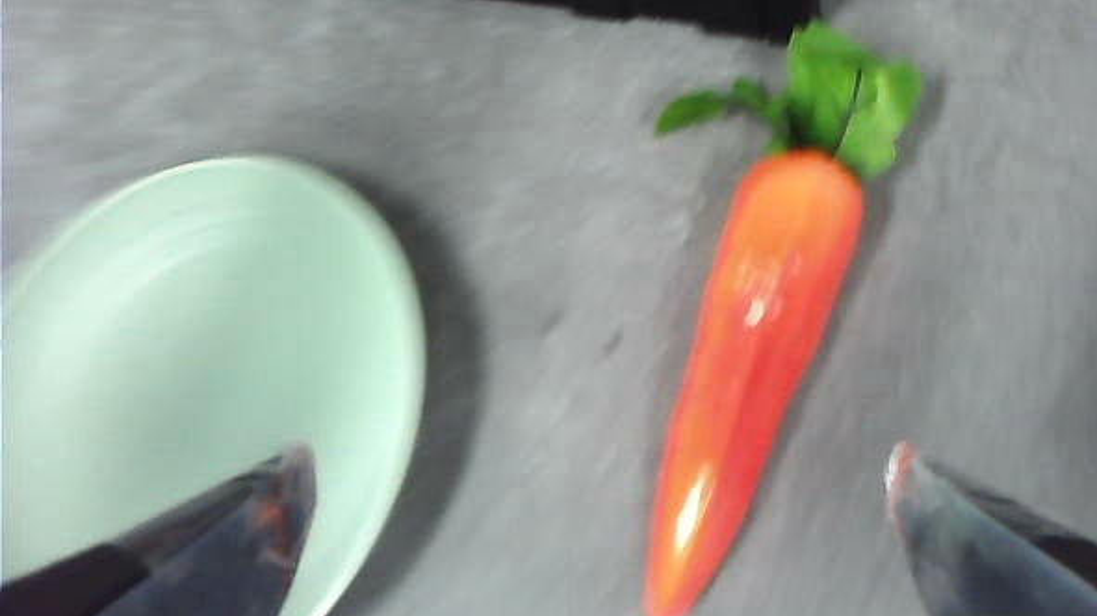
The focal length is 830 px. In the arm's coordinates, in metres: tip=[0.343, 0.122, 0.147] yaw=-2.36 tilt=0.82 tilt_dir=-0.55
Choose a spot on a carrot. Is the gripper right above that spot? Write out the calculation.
Carrot: at (752, 375)
Going straight down, the gripper lands at: (702, 561)
Offset right in the image ≈ 0.018 m
Offset up in the image ≈ 0.048 m
Image right, in the arm's axes = (cos(yaw), sin(yaw)) = (cos(-2.36), sin(-2.36)) = (-0.710, -0.704)
Image up, in the arm's axes = (-sin(yaw), cos(yaw)) = (0.704, -0.710)
Move = offset right × image right + offset up × image up = 0.018 × (-0.710, -0.704) + 0.048 × (0.704, -0.710) = (0.021, -0.047) m
New position = tip + move = (0.343, 0.122) + (0.021, -0.047) = (0.364, 0.075) m
Length of the move = √(0.021² + (-0.047)²) = 0.051 m
Lined up (within 0.02 m)? 0.051 ≥ 0.02, so no
